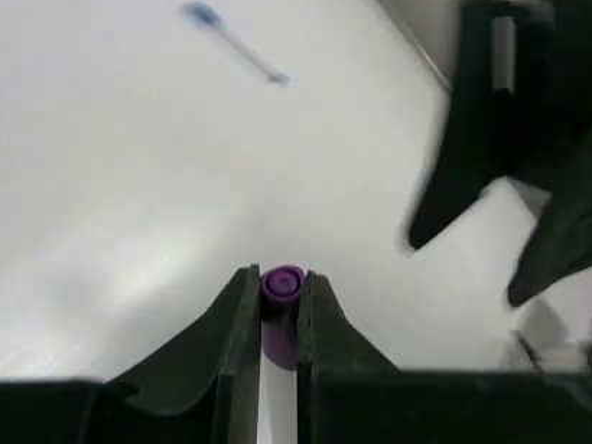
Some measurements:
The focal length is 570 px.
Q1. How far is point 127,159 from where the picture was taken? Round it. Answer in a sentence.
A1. Looking through the camera, point 127,159 is about 50 centimetres away.

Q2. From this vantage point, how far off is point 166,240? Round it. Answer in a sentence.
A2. Point 166,240 lies at roughly 49 centimetres from the camera.

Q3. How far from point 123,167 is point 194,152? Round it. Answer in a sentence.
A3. The 3D distance between point 194,152 and point 123,167 comes to 7 centimetres.

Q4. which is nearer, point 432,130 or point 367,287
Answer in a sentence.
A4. In the depth comparison of point 432,130 and point 367,287, the closer one is point 367,287.

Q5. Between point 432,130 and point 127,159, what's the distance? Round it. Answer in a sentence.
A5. The direct distance between point 432,130 and point 127,159 works out to 44 centimetres.

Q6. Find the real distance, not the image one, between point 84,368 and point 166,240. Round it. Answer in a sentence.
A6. Point 166,240 lies at a distance from point 84,368 of about 13 centimetres.

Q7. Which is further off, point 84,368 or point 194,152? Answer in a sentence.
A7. Depth comparison of point 84,368 and point 194,152: the farther is point 194,152.

